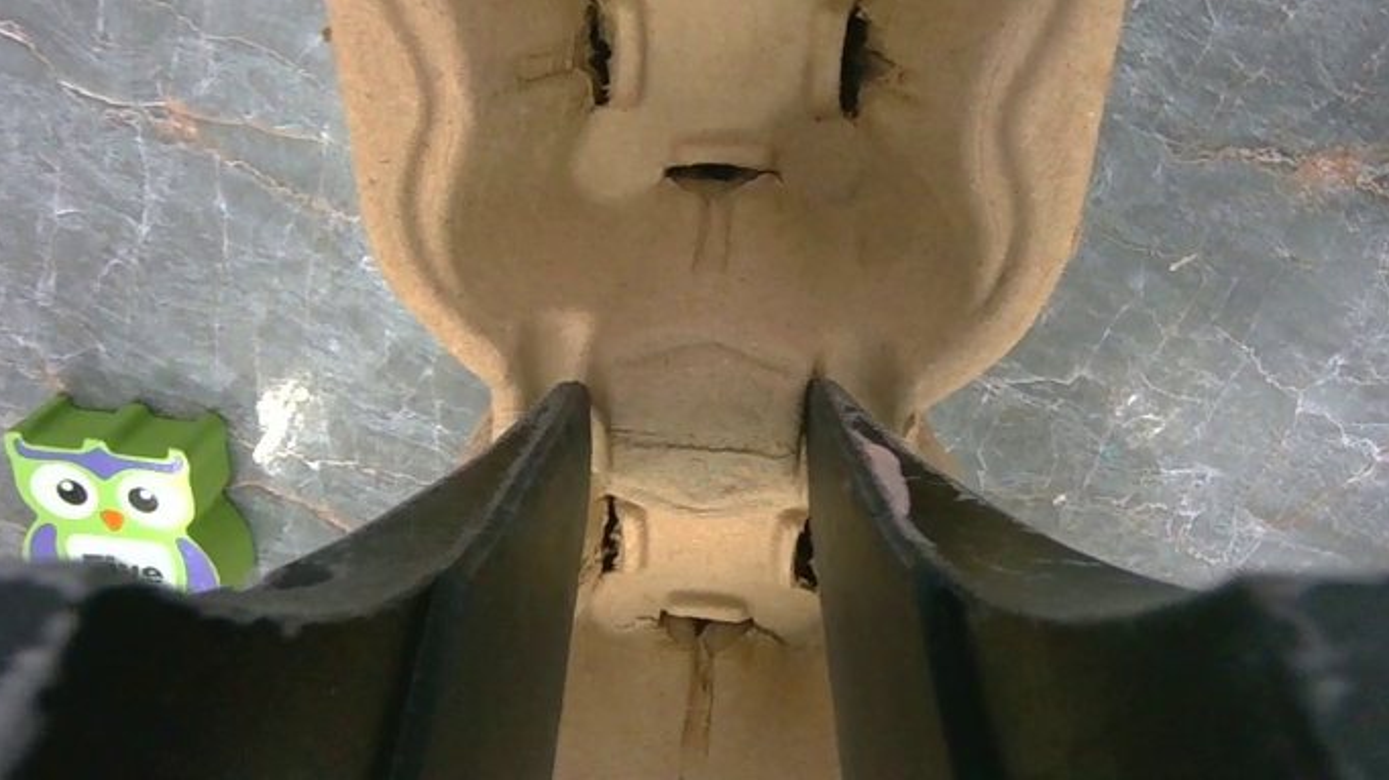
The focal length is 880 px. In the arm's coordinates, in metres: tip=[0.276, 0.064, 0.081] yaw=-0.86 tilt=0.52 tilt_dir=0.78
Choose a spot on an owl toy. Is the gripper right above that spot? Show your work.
Owl toy: at (119, 469)
Spot straight below the gripper: (694, 403)
Offset right in the picture ≈ -0.153 m
Offset up in the picture ≈ -0.052 m
Picture right, in the arm's axes = (cos(yaw), sin(yaw)) = (cos(-0.86), sin(-0.86)) = (0.652, -0.758)
Picture up, in the arm's axes = (-sin(yaw), cos(yaw)) = (0.758, 0.652)
Move = offset right × picture right + offset up × picture up = -0.153 × (0.652, -0.758) + (-0.052) × (0.758, 0.652) = (-0.139, 0.082) m
Target = tip + move = (0.276, 0.064) + (-0.139, 0.082) = (0.137, 0.146) m
Length of the move = √((-0.139)² + 0.082²) = 0.161 m
Lined up (within 0.02 m)? 0.161 ≥ 0.02, so no
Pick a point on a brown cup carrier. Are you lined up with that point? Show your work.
Brown cup carrier: at (726, 25)
Spot straight below the gripper: (694, 403)
Offset right in the picture ≈ 0.004 m
Offset up in the picture ≈ 0.060 m
Picture right, in the arm's axes = (cos(yaw), sin(yaw)) = (cos(-0.86), sin(-0.86)) = (0.652, -0.758)
Picture up, in the arm's axes = (-sin(yaw), cos(yaw)) = (0.758, 0.652)
Move = offset right × picture right + offset up × picture up = 0.004 × (0.652, -0.758) + 0.060 × (0.758, 0.652) = (0.048, 0.036) m
Target = tip + move = (0.276, 0.064) + (0.048, 0.036) = (0.324, 0.100) m
Length of the move = √(0.048² + 0.036²) = 0.060 m
Lined up (within 0.02 m)? 0.060 ≥ 0.02, so no
